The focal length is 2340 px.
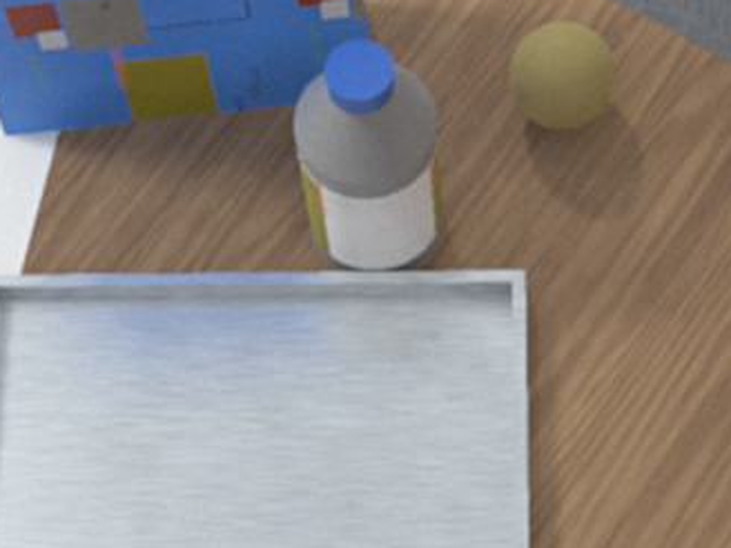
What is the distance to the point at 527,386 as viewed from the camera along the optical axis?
43.42 inches

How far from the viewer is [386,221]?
1074 millimetres

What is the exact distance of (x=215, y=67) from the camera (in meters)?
1.136

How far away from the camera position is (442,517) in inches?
42.25

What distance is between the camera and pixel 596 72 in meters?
1.123

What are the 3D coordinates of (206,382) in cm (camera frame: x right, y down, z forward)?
(-7.5, 5.1, 111.0)

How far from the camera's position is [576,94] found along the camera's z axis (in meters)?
1.122

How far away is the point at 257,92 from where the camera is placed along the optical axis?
1.161 m

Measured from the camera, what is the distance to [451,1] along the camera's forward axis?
1197 millimetres

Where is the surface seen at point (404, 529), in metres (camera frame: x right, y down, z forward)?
(0.018, 0.117, 1.072)

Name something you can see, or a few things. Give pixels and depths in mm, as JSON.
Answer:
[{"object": "tray", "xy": [244, 502], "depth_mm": 1082}, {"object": "bottle", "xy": [371, 163], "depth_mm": 1034}, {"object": "ball", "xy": [562, 74], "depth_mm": 1119}]
